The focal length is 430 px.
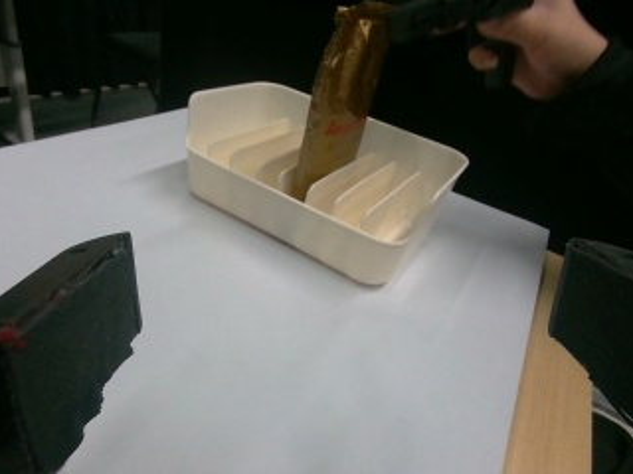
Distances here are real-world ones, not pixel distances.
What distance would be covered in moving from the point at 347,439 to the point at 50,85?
2.549 meters

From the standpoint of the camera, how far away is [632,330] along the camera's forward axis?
7.2cm

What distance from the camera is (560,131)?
1.248 feet

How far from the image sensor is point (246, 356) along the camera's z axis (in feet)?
0.873

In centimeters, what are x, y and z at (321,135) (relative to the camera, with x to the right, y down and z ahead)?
(0.4, -8.2, 34.5)

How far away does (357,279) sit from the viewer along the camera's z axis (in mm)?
349

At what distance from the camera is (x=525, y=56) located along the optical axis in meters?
0.363

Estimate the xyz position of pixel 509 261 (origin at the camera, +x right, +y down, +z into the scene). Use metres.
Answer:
(0.195, 0.025, 0.438)

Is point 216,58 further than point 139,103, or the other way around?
point 139,103

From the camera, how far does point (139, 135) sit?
0.506 metres

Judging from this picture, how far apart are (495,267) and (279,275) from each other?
21.9 centimetres

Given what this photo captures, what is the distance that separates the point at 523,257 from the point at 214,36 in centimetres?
121.6

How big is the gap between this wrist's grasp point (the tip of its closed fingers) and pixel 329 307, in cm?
21.3

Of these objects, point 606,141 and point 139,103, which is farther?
point 139,103

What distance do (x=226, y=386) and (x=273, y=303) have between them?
0.080 metres

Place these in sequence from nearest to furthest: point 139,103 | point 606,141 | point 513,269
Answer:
point 606,141 → point 513,269 → point 139,103

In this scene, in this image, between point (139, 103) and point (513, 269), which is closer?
point (513, 269)

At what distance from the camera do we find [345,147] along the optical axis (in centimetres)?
36.3

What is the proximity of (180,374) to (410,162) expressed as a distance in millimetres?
288

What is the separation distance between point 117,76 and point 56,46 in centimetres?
36.9

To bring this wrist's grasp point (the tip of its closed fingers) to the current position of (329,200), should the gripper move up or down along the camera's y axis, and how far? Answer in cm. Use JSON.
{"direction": "up", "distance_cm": 3.9}

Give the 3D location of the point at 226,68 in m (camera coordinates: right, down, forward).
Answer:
(-0.283, -0.531, 1.339)

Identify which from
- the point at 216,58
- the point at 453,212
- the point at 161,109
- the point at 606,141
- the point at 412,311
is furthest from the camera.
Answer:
the point at 161,109

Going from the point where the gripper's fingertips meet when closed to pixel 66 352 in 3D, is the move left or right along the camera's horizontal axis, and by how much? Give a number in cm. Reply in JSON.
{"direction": "left", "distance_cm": 4.4}

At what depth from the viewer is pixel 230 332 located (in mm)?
279

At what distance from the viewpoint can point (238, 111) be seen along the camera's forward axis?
44.0 cm

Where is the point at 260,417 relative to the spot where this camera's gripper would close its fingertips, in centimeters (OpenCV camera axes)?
(-3.7, 9.1, 12.0)
